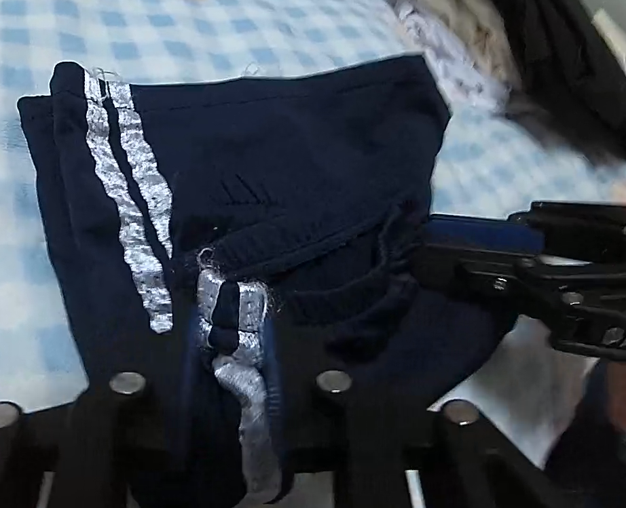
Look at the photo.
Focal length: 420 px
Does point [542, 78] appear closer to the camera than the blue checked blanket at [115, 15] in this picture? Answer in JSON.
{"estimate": false}
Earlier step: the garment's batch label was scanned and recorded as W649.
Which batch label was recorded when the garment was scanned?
The recorded batch label was W649.
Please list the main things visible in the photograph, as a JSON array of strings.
["garment with stripes", "checked cloth", "black gripper parts", "pile of fabric"]
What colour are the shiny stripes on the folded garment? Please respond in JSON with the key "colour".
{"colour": "silver"}
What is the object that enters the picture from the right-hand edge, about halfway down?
A black mechanical gripper
